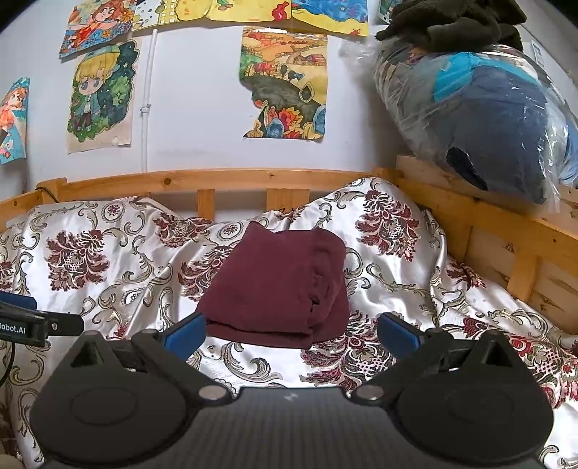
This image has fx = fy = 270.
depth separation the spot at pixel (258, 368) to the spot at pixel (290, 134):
15.7 inches
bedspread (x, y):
(393, 299)
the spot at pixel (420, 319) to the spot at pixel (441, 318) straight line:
1.4 inches
